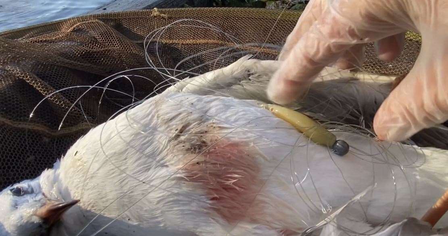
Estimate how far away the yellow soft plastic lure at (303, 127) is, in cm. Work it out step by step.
Opposite edges: (268, 103), (343, 155)
True span: about 6.0 cm
Span in pixels = sqrt((343 - 268)^2 + (155 - 103)^2) = 91 px
Focal length: about 560 px
Distance from the camera = focal length * true span / span in pixels = 560 * 6.0 / 91 = 36.9 cm
